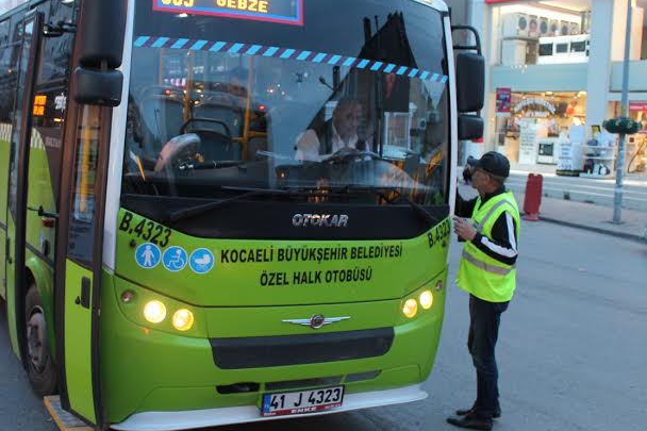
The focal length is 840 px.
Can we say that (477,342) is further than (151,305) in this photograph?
Yes

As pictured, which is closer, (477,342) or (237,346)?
(237,346)

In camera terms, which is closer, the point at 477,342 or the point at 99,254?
the point at 99,254

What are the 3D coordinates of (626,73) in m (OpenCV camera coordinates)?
(8.18, -3.83, 23.35)

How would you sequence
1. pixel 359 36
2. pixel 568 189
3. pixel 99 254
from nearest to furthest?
pixel 99 254 < pixel 359 36 < pixel 568 189

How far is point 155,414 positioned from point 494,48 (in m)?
33.9

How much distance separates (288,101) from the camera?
493cm

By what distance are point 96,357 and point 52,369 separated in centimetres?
131

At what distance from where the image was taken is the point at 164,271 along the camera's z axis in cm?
451

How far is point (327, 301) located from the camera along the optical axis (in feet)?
16.5

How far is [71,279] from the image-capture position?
4.74 meters

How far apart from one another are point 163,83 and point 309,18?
1.02m

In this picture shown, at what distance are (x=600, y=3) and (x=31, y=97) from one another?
1192 inches

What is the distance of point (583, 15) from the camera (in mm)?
34619

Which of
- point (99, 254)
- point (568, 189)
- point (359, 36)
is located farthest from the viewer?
point (568, 189)

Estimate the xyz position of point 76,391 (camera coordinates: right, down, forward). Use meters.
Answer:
(-1.43, 1.02, 4.74)

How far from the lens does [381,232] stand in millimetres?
5176

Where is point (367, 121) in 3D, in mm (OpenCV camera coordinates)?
(274, -585, 5277)

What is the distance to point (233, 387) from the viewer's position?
191 inches

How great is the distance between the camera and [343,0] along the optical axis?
5.22 meters

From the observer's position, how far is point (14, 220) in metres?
6.35

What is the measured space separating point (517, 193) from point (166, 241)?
1012 inches

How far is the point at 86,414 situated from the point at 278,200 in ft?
5.40
